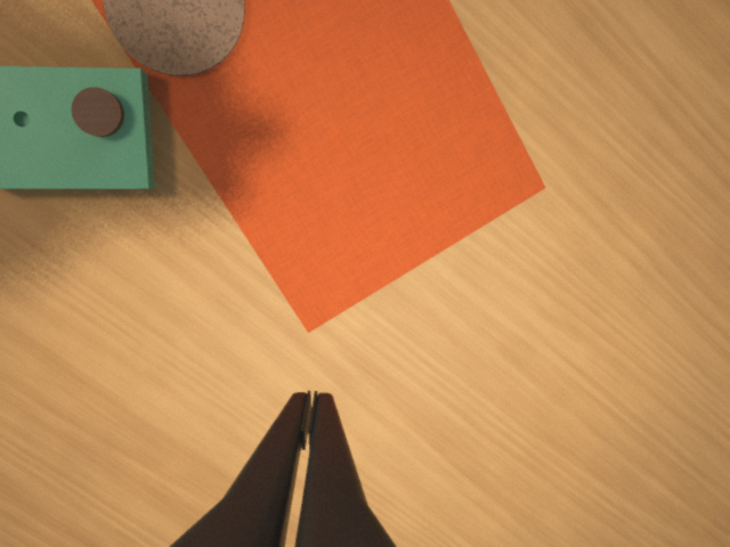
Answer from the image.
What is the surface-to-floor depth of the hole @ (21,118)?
~0.5 cm
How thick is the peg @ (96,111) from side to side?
~3.5 cm
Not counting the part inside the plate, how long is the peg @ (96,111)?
~0.7 cm
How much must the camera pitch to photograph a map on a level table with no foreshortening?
~10°
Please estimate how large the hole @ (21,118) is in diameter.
~1.1 cm
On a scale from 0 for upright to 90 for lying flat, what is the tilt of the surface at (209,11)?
~90°
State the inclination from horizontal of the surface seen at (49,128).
~0°
